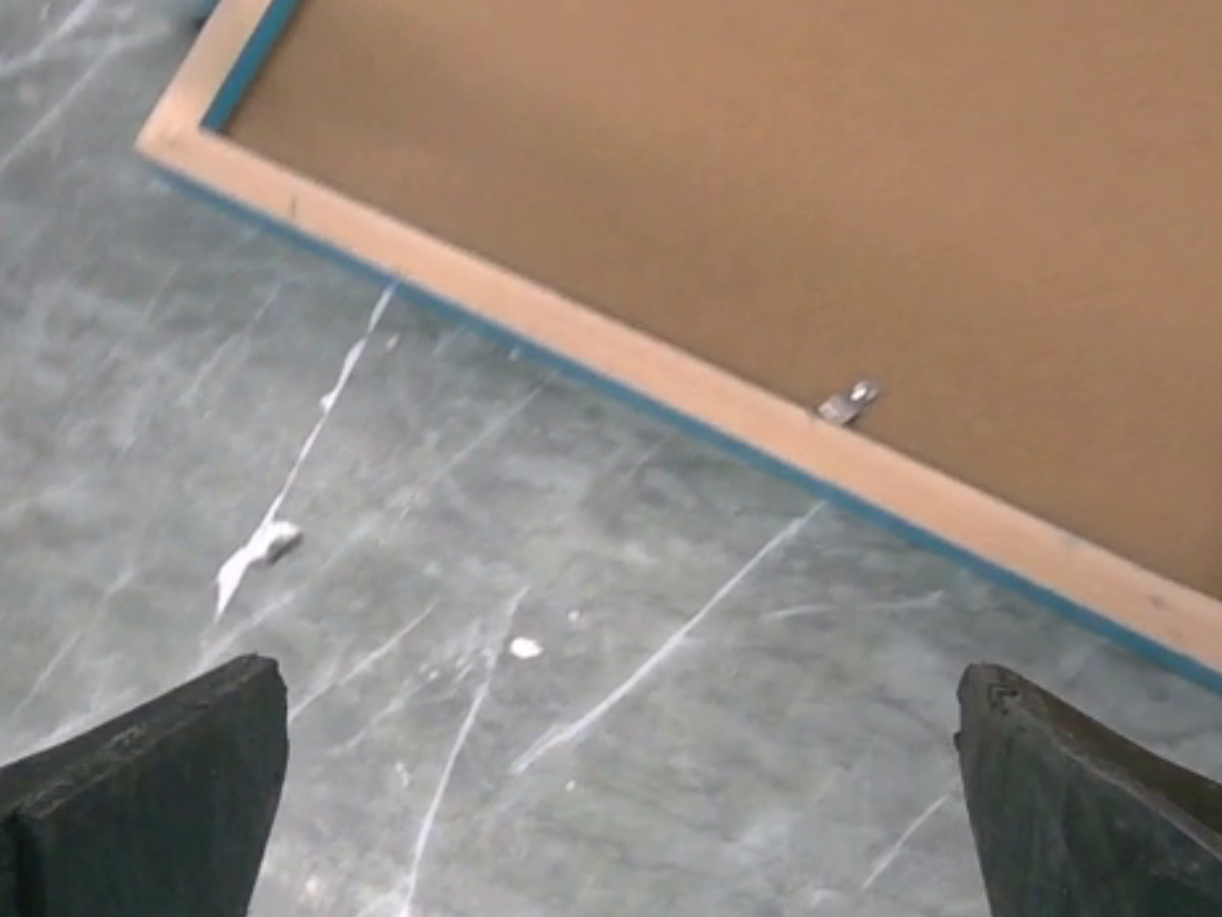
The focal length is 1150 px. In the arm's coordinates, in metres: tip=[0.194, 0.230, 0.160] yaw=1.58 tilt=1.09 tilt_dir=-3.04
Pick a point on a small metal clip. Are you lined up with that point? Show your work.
Small metal clip: at (859, 396)
Going straight down, the gripper lands at: (742, 735)
Gap right in the image ≈ 0.033 m
Gap up in the image ≈ 0.086 m
Image right, in the arm's axes = (cos(yaw), sin(yaw)) = (cos(1.58), sin(1.58)) = (-0.009, 1.000)
Image up, in the arm's axes = (-sin(yaw), cos(yaw)) = (-1.000, -0.009)
Move = gap right · image right + gap up · image up = 0.033 · (-0.009, 1.000) + 0.086 · (-1.000, -0.009) = (-0.086, 0.032) m
New position = tip + move = (0.194, 0.230) + (-0.086, 0.032) = (0.108, 0.262) m
Length of the move = √((-0.086)² + 0.032²) = 0.092 m
Lined up (within 0.02 m)? 0.092 ≥ 0.02, so no
